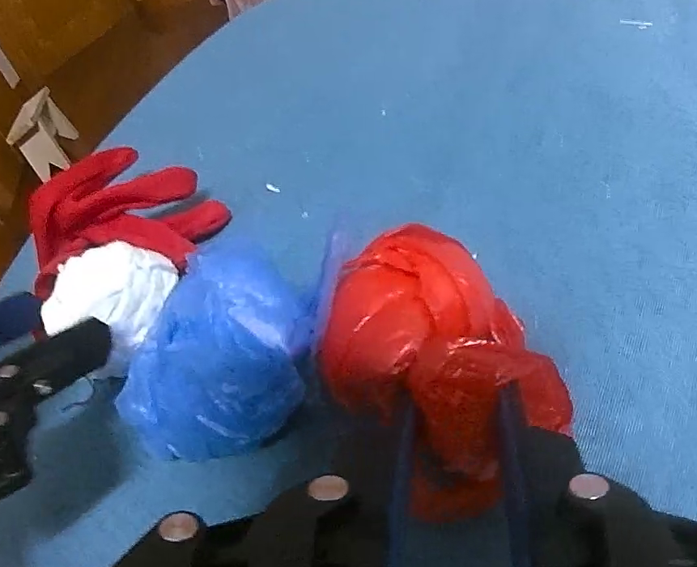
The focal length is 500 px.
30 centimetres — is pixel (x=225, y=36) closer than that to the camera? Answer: nope
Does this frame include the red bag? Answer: yep
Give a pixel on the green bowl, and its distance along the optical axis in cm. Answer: This image doesn't seem to have a green bowl in it.
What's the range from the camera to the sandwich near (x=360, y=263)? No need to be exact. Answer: I'd need a view that shows the sandwich, and this one doesn't.
